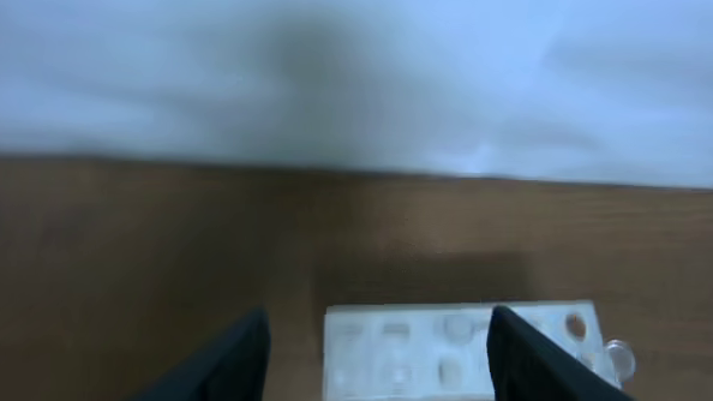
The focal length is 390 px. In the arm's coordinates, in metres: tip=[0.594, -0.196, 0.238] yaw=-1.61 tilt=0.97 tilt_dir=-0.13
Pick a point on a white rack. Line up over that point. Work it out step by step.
White rack: at (462, 352)
Spot straight below the gripper: (353, 367)
Error right in the picture ≈ 0.066 m
Error up in the picture ≈ 0.012 m
Picture right, in the arm's axes = (cos(yaw), sin(yaw)) = (cos(-1.61), sin(-1.61)) = (-0.039, -0.999)
Picture up, in the arm's axes = (-sin(yaw), cos(yaw)) = (0.999, -0.039)
Move = error right · picture right + error up · picture up = 0.066 · (-0.039, -0.999) + 0.012 · (0.999, -0.039) = (0.009, -0.066) m
New position = tip + move = (0.594, -0.196) + (0.009, -0.066) = (0.603, -0.262) m
Distance to move = √(0.009² + (-0.066)²) = 0.067 m
Lined up already (within 0.02 m)? 0.067 ≥ 0.02, so no
